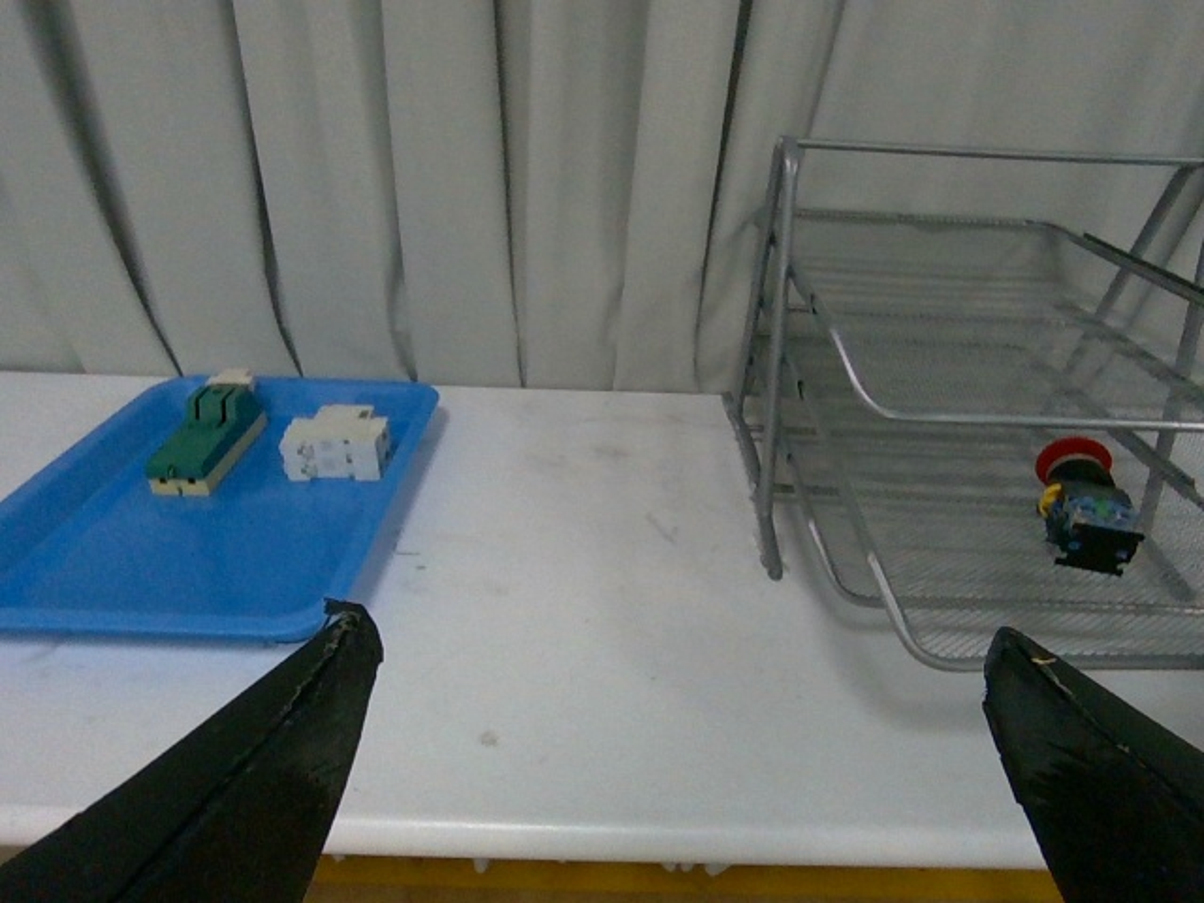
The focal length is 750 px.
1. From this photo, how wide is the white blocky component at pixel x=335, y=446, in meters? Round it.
0.08 m
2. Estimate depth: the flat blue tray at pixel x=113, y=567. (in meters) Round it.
0.51 m
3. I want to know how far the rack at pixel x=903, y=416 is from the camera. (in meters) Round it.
0.38 m
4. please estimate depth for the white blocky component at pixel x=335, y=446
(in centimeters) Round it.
59 cm
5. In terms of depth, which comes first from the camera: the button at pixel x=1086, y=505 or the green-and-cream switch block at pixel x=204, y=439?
The button
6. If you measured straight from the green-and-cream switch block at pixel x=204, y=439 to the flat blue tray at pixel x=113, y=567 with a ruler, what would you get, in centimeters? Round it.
13 cm
